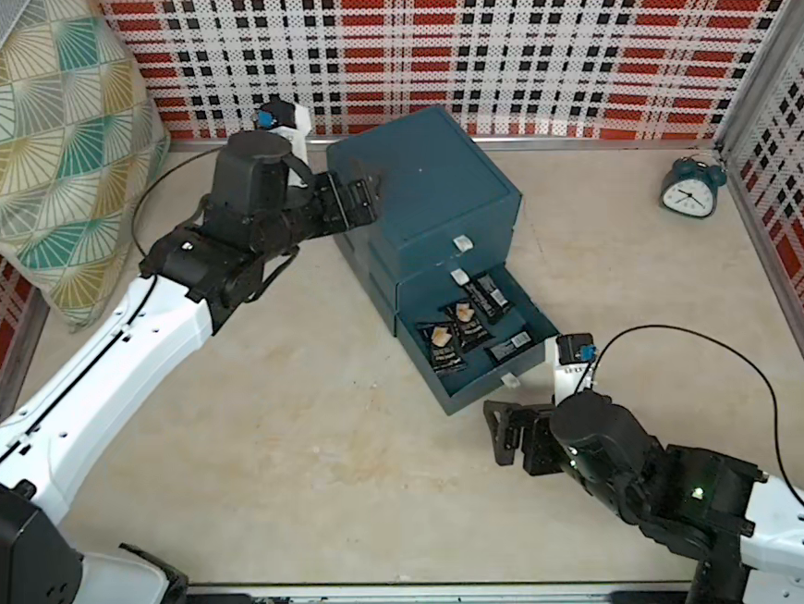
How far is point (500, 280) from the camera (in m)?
1.003
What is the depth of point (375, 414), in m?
0.921
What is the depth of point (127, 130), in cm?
99.7
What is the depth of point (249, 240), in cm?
58.3
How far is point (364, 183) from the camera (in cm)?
68.5
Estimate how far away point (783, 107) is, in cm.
112.7
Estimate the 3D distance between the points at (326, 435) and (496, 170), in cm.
41.8
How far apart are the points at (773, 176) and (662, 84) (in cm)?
24.2
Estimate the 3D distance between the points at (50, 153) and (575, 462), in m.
0.714
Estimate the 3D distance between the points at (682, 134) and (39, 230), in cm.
109.4
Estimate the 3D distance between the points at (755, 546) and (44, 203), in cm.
86.0
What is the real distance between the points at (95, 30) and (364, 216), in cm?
54.4
